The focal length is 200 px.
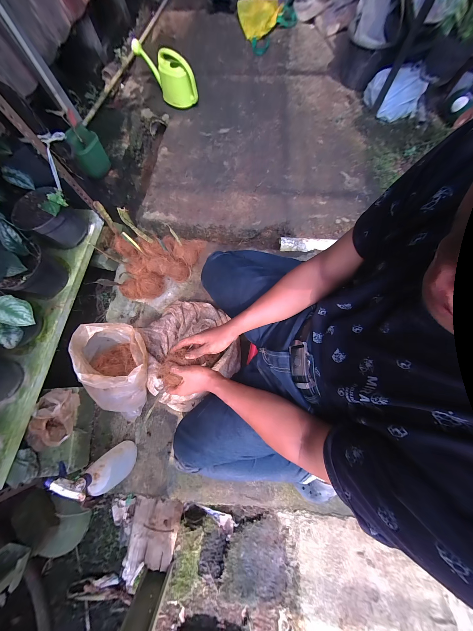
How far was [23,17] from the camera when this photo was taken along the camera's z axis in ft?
2.70

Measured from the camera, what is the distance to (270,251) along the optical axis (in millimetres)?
937

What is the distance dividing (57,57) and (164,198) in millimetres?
836

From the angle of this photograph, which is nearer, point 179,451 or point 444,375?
point 444,375

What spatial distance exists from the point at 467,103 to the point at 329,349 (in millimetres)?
1793

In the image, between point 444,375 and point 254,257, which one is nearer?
point 444,375

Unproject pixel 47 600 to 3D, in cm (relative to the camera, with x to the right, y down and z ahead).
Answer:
(-63.9, 96.0, 67.2)

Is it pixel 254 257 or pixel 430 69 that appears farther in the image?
pixel 430 69

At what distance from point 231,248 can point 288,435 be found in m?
0.81

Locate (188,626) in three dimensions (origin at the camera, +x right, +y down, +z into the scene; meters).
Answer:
(-0.147, 0.959, 0.614)

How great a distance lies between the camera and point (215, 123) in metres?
1.14

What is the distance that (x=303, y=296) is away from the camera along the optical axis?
1.426 feet

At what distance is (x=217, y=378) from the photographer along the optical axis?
46.7 centimetres

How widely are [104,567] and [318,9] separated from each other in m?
3.43

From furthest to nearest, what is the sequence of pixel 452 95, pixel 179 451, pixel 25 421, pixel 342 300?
pixel 452 95
pixel 25 421
pixel 179 451
pixel 342 300

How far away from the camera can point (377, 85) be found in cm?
113.4

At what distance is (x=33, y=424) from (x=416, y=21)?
2241 mm

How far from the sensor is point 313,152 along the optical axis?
111.9cm

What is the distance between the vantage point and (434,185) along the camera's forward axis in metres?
0.22

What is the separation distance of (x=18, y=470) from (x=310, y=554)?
3.014ft

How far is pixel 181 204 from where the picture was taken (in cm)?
102.2

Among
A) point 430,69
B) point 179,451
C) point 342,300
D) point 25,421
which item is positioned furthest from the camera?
point 430,69

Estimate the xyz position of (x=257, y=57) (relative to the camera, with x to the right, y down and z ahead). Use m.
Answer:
(0.146, -1.772, 1.368)
